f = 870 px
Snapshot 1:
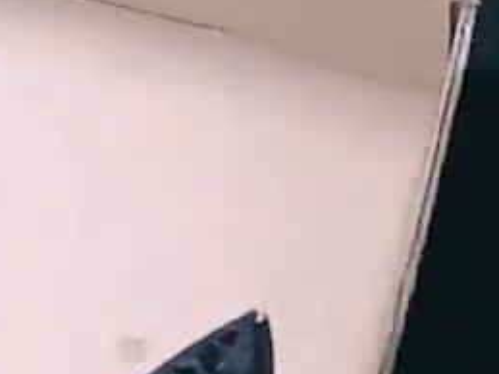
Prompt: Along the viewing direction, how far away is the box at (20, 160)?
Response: about 0.201 meters

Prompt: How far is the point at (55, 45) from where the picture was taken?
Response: about 0.203 meters

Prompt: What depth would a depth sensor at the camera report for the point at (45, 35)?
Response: about 0.204 meters

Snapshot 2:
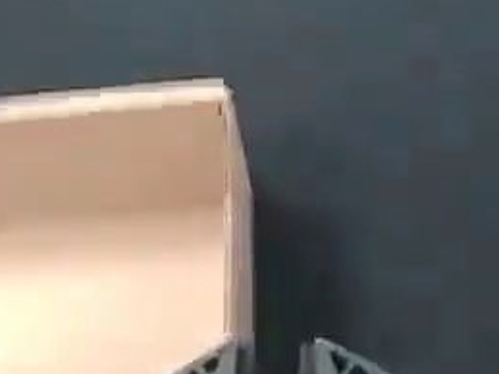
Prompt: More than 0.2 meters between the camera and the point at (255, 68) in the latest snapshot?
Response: yep

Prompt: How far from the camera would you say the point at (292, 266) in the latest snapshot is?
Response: about 0.276 meters

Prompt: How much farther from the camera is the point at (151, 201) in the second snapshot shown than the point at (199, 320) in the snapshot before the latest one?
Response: 0.110 meters

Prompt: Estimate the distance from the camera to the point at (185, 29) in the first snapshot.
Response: about 0.196 meters

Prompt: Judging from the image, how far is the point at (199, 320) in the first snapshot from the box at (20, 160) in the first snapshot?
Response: about 0.055 meters

